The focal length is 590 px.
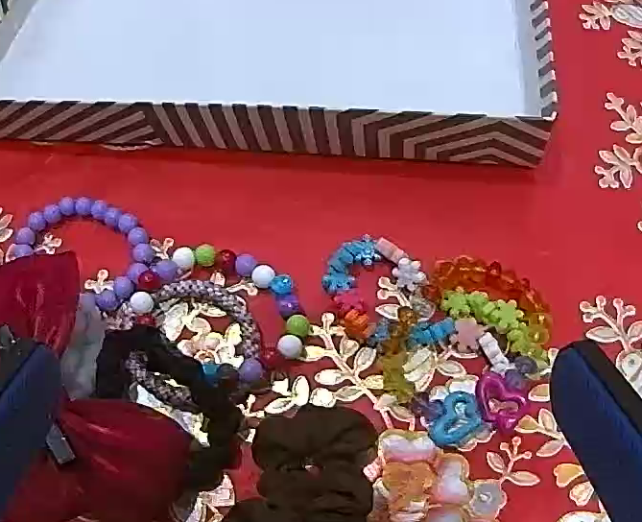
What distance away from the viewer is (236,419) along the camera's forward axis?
216 mm

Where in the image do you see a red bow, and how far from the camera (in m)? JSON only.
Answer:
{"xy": [90, 458], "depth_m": 0.182}

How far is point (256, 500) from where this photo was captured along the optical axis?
19.7cm

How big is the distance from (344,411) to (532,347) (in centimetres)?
7.3

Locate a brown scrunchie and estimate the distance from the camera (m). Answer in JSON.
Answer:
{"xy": [311, 486], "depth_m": 0.193}

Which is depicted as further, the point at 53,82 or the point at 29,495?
the point at 53,82

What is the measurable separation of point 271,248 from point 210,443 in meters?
0.09

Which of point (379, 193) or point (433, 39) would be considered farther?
point (433, 39)

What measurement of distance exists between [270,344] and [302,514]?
0.07 m

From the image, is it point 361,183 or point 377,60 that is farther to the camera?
point 377,60

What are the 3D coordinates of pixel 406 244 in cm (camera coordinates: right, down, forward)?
(3.6, -0.7, 25.1)

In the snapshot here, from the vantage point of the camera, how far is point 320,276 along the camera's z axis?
24.8 cm

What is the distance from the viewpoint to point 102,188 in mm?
278

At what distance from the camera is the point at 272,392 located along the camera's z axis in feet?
0.75

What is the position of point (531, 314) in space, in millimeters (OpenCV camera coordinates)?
(82, 22, 222)

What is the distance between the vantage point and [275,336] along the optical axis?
0.24 meters

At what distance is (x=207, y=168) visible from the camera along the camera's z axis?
0.28m

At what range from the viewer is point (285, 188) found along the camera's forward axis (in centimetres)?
26.8

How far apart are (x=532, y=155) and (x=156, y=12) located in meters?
0.23
